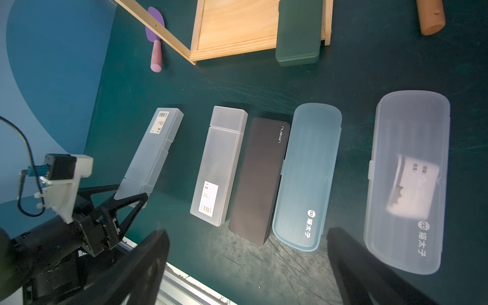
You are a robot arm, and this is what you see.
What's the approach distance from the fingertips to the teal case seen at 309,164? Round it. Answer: About 7in.
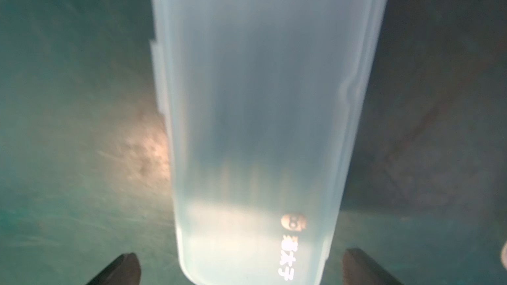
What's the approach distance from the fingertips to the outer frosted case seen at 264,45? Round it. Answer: About 1in.
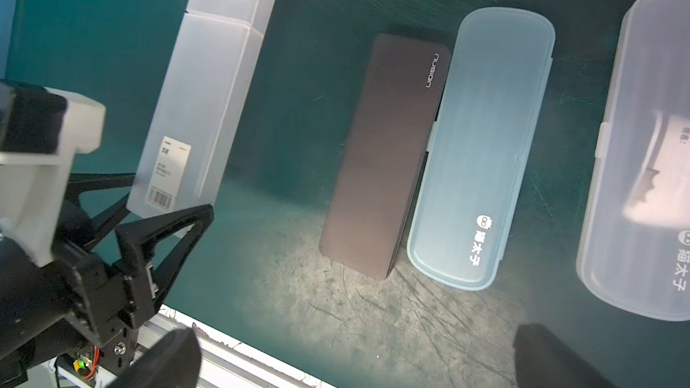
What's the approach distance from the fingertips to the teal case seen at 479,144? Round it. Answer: About 8in.
